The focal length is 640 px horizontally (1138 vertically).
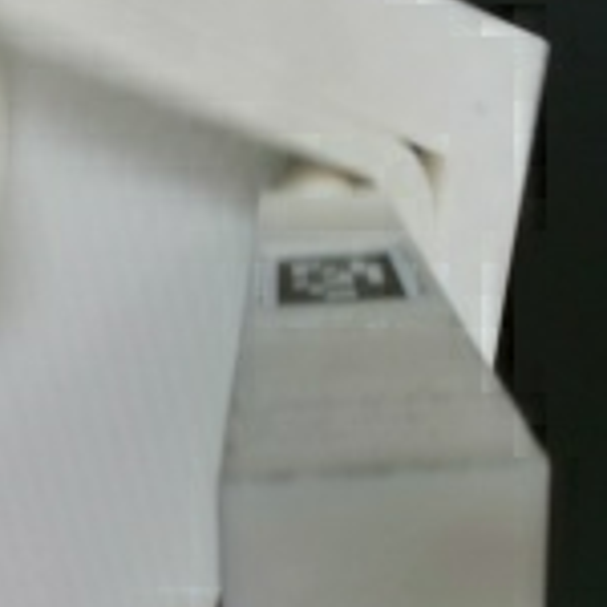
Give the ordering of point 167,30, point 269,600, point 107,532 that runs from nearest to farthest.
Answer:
point 269,600 → point 167,30 → point 107,532

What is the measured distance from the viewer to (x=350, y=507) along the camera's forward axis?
6.1cm

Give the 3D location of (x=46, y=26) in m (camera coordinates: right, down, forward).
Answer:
(-0.058, -0.035, 0.148)

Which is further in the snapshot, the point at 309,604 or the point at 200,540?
the point at 200,540

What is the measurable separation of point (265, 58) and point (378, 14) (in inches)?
1.08

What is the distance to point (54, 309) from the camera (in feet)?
0.60

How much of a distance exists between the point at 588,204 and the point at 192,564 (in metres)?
0.13

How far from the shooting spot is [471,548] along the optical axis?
0.203 feet

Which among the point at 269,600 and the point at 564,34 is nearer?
the point at 269,600

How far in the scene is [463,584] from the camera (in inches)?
2.46

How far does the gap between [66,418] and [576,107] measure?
156 millimetres

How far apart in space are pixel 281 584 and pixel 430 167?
4.23 inches

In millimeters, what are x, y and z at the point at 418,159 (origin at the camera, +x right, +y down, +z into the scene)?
(29, -20, 158)

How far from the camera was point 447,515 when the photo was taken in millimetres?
61

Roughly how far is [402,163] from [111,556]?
0.11 m

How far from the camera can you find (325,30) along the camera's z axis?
0.15 metres

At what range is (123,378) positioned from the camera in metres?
0.19

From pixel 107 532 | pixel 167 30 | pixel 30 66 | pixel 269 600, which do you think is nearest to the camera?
pixel 269 600

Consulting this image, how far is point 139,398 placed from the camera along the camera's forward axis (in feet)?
0.62

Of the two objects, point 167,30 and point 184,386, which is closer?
point 167,30

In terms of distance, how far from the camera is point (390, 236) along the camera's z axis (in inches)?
4.39

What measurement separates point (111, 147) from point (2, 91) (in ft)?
0.09

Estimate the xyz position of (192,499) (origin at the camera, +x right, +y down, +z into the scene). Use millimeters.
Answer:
(-33, 33, 193)
